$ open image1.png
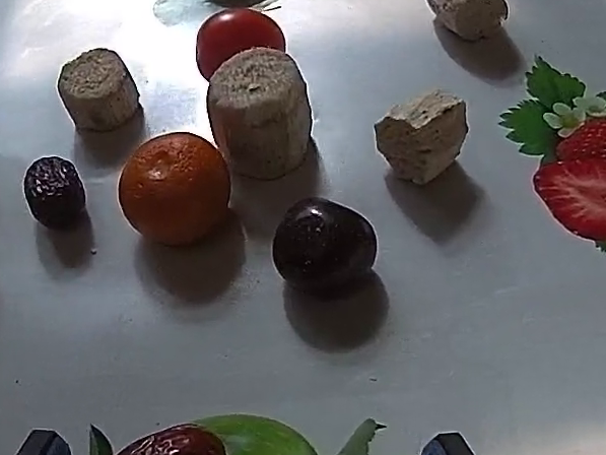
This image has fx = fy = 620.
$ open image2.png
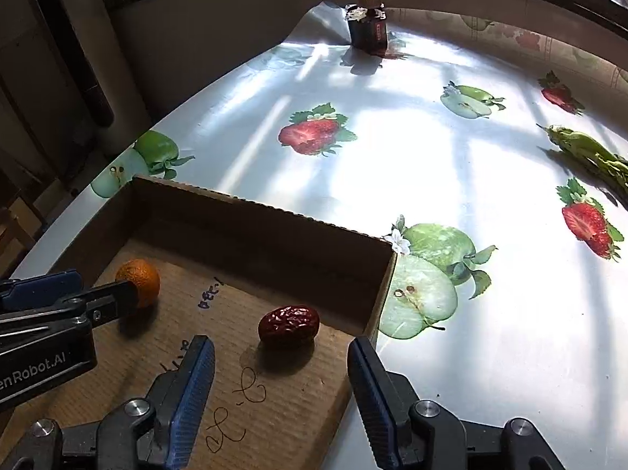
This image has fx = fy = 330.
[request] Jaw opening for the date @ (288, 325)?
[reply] 3.2 centimeters
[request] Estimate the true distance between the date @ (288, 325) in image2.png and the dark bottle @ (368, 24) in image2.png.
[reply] 43.3 centimeters
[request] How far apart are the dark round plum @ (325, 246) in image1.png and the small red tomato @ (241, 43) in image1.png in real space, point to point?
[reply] 8.9 centimeters
